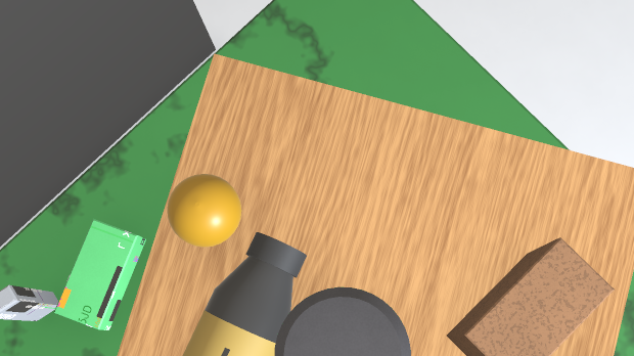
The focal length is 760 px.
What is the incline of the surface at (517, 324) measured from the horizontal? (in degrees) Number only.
0
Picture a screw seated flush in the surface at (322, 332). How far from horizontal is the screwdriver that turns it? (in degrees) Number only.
90
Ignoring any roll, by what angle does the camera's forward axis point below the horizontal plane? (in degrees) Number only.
78
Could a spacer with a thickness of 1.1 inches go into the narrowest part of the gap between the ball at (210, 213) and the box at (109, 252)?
no
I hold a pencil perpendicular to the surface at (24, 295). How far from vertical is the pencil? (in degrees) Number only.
90
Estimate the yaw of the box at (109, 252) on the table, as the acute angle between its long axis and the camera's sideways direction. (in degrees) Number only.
69
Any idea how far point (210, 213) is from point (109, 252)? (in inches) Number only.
2.5
